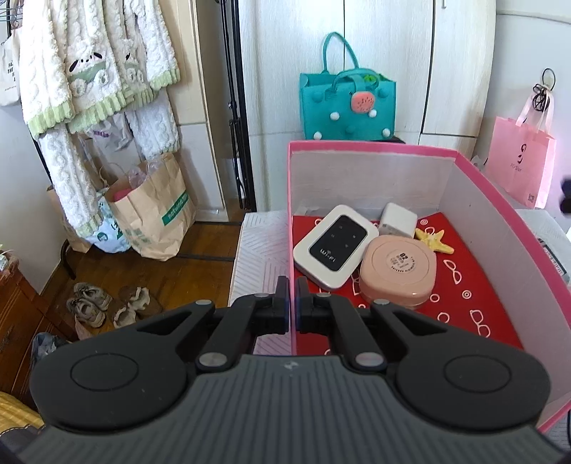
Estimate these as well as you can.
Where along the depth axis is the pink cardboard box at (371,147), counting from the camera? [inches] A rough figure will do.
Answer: Roughly 10 in
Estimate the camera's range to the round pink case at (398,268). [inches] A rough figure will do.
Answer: Roughly 9 in
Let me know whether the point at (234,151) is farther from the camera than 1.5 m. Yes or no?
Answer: No
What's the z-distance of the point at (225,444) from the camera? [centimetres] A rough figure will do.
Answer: Roughly 3 cm
